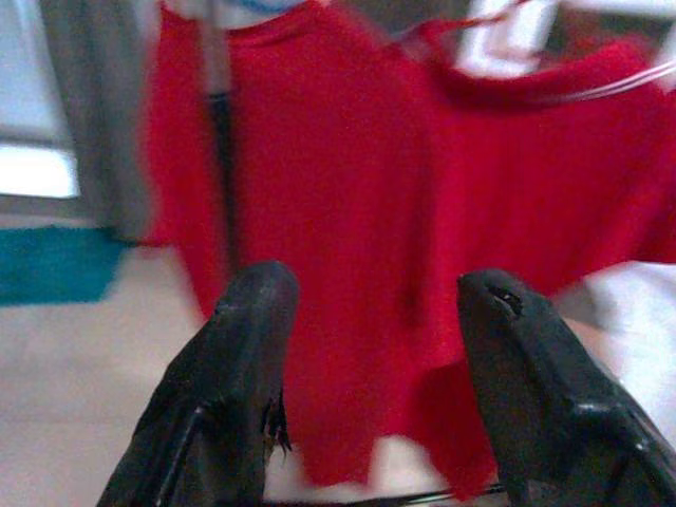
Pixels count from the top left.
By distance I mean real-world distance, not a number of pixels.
Input: I'd like to know the distance between pixel (505,449) and pixel (82,353).
Output: roughly 1031 mm
Input: How long would a straight line from pixel (86,401) to pixel (88,125) be?
Output: roughly 633 mm
Input: depth of pixel (221,398)
Output: roughly 60 mm
Input: Looking at this photo, what's the depth of pixel (468,322)?
Output: roughly 94 mm
Input: depth from camera for pixel (86,401)
Output: roughly 845 mm
Input: How far does pixel (221,398) sit from pixel (468,322)?
Output: roughly 56 mm
Input: What's the depth of pixel (155,412) in this frame?
Output: roughly 61 mm
Input: Say the depth of pixel (505,449).
Output: roughly 75 mm
